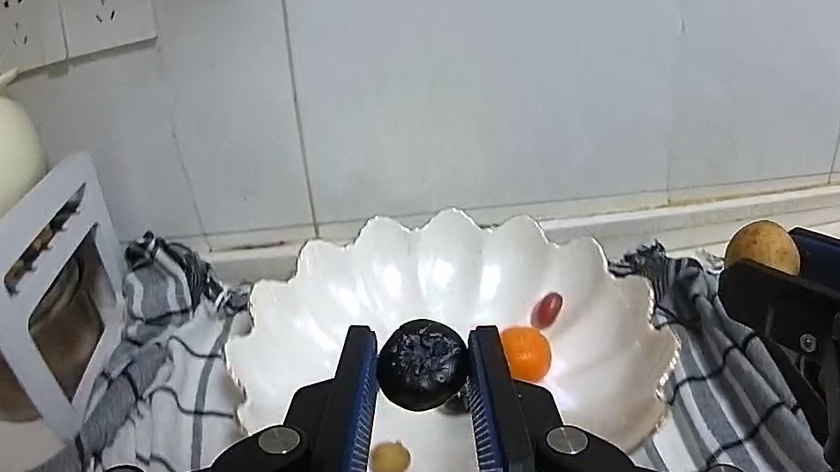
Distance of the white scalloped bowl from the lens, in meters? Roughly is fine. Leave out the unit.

0.43

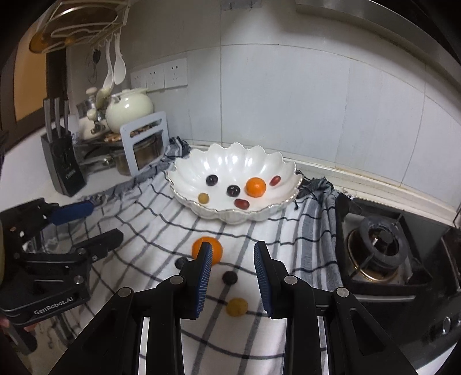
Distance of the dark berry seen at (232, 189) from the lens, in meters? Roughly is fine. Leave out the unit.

0.37

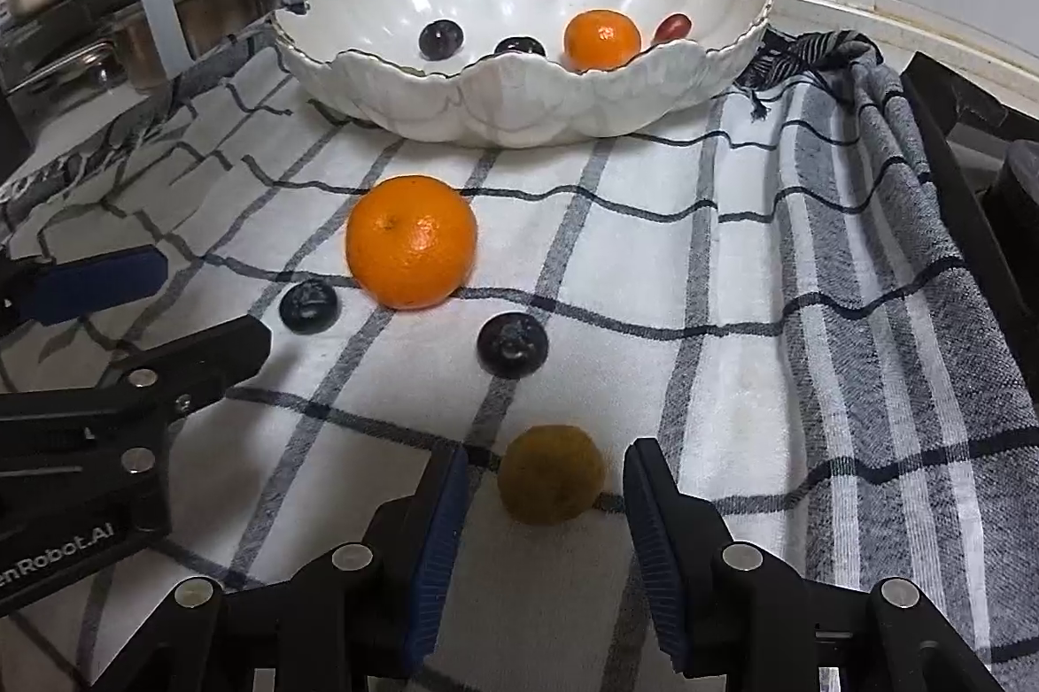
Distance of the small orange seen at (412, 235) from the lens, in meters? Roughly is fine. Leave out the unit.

0.17

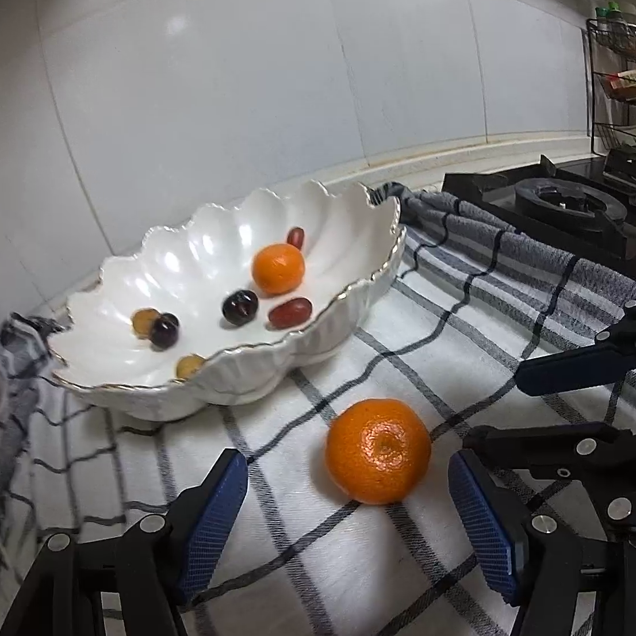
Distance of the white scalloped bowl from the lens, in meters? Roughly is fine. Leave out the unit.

0.32

